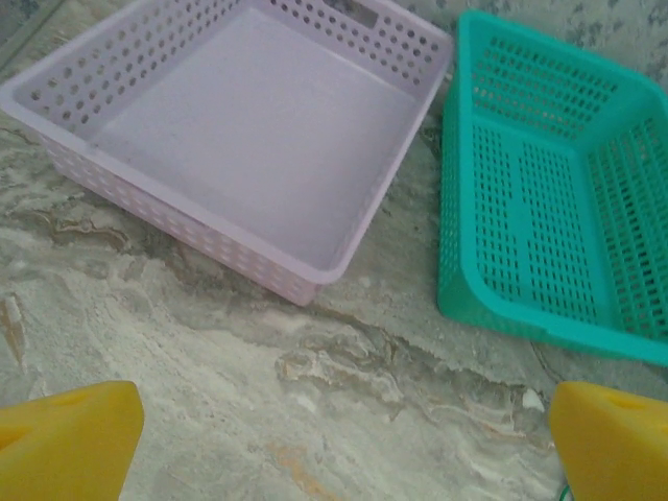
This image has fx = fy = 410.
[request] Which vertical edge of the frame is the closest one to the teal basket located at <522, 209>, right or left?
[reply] Right.
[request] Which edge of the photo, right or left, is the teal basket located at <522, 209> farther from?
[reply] Left.
